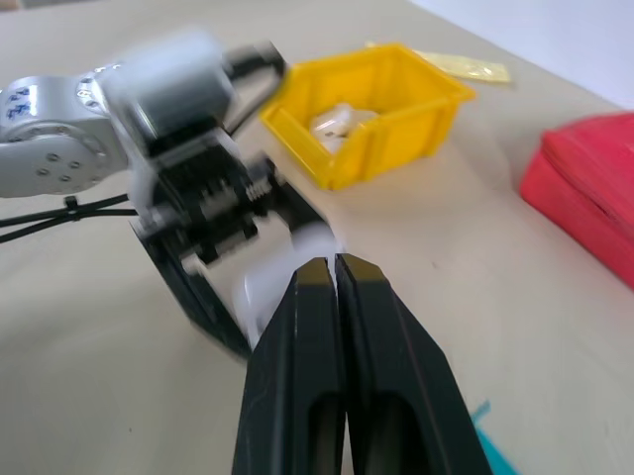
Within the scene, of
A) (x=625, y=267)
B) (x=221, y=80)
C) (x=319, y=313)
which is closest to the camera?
(x=319, y=313)

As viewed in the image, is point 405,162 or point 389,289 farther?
point 405,162

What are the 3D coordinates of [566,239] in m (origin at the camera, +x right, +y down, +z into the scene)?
(0.248, 0.003, 0.375)

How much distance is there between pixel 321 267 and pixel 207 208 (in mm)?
121

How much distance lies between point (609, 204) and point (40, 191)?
43.6cm

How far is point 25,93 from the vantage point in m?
0.19

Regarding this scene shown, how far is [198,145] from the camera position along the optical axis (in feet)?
0.60

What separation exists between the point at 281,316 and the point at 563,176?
15.43 inches

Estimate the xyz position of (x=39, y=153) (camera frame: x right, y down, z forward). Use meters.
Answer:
(-0.135, -0.041, 0.192)

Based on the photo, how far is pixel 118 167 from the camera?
215 millimetres

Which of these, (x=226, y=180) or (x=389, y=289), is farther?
(x=226, y=180)

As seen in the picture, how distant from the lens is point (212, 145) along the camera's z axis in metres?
0.18

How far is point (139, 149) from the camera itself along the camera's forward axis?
0.18 metres

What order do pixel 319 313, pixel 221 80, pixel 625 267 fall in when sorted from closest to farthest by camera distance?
pixel 319 313
pixel 221 80
pixel 625 267

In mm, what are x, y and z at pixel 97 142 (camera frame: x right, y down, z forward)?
(-109, -48, 200)

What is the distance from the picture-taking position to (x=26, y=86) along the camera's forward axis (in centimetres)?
19.2

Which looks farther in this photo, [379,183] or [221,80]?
[379,183]

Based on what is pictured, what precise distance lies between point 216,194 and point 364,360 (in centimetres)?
14.5

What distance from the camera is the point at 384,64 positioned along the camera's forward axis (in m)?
0.45

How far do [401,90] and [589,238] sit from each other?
25.7cm

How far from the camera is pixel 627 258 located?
1.101 ft

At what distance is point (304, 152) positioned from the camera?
0.39m

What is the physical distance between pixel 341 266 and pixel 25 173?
0.19 metres
